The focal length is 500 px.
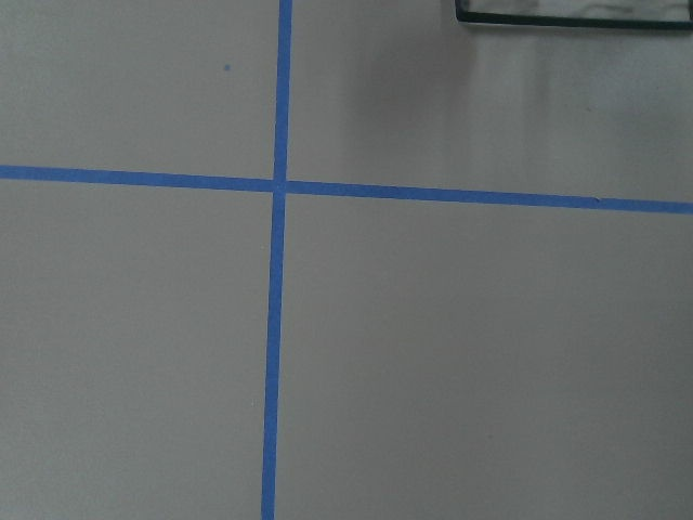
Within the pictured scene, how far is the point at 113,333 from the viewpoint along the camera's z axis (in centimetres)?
37.9

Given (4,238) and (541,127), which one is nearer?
(4,238)

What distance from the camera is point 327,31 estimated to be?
0.405 m

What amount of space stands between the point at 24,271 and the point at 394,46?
33.6cm

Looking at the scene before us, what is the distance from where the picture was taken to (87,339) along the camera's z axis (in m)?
0.377

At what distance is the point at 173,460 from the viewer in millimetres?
382

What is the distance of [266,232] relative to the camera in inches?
15.54

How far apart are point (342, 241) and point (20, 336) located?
25.2cm

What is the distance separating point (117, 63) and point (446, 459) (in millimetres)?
405

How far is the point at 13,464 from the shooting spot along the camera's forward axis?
1.211 ft

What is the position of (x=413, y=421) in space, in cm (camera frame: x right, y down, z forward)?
(5.4, 12.9, 40.4)

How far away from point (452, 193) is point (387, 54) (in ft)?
0.409

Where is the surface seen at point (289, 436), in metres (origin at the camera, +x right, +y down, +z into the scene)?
(-0.044, 0.136, 0.393)

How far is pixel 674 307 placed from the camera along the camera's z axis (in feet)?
1.423

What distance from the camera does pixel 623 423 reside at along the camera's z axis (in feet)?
1.396

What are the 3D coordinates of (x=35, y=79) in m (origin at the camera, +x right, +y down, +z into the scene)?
(-0.235, -0.138, 0.378)

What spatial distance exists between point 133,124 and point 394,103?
0.205m

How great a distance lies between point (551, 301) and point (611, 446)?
0.438ft

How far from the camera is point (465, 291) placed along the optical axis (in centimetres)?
41.2

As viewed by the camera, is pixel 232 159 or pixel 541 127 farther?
pixel 541 127
